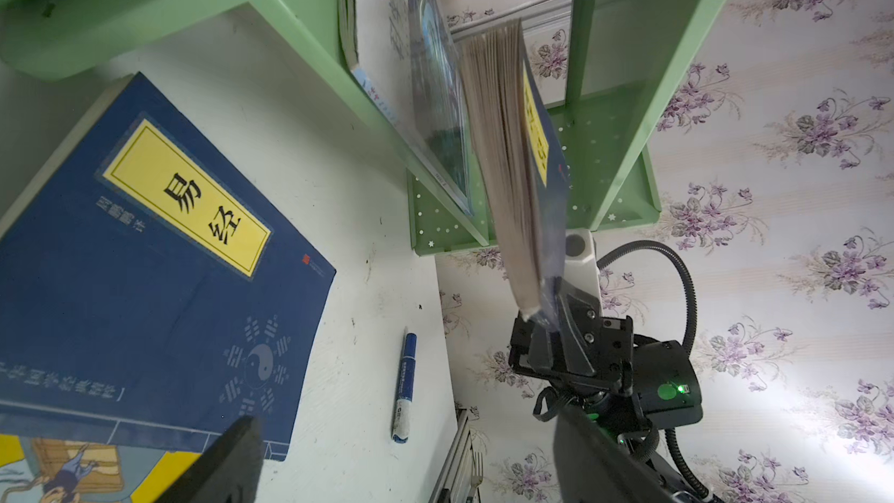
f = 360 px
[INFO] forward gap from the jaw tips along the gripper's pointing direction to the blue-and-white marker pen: 0.279 metres.
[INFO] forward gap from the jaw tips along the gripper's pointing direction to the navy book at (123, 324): 0.058 metres.
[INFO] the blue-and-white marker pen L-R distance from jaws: Left by 0.003 metres.
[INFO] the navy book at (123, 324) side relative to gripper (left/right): Left.
